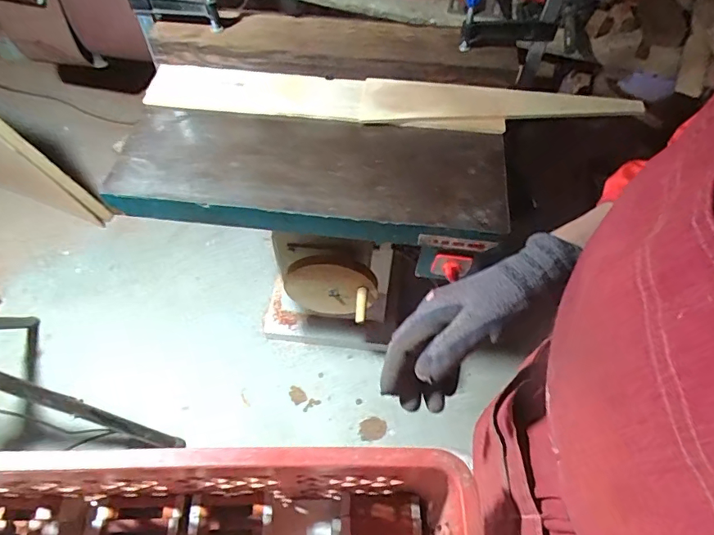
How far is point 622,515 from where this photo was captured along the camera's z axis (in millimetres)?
194

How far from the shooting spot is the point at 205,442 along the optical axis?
129.4 centimetres

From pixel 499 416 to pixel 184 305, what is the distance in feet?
4.267

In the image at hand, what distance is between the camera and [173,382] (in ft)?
4.537

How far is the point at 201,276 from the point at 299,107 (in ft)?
3.004

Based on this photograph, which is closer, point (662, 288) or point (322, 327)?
point (662, 288)

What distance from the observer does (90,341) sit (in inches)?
57.17

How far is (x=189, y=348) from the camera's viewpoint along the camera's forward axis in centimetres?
144.9

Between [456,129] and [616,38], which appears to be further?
[616,38]

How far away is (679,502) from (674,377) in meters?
0.044

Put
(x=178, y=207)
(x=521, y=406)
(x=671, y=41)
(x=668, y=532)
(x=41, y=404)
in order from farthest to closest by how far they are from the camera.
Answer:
1. (x=671, y=41)
2. (x=41, y=404)
3. (x=178, y=207)
4. (x=521, y=406)
5. (x=668, y=532)

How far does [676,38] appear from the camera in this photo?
1.130 metres

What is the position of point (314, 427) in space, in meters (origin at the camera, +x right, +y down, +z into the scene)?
(-0.117, 0.444, 1.327)

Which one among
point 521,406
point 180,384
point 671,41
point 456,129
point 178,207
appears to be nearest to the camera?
point 521,406

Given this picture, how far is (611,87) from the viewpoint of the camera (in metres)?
1.243

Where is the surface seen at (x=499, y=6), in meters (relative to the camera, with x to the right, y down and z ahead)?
(0.370, -0.678, 1.241)

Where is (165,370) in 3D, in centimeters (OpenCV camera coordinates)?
(-56.0, 30.3, 140.2)

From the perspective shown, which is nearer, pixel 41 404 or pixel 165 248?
pixel 41 404

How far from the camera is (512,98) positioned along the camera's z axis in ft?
2.799

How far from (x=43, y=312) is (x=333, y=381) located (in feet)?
2.969

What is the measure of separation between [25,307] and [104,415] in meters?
0.606

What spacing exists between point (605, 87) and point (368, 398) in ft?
3.421

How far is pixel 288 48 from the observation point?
2.791 ft
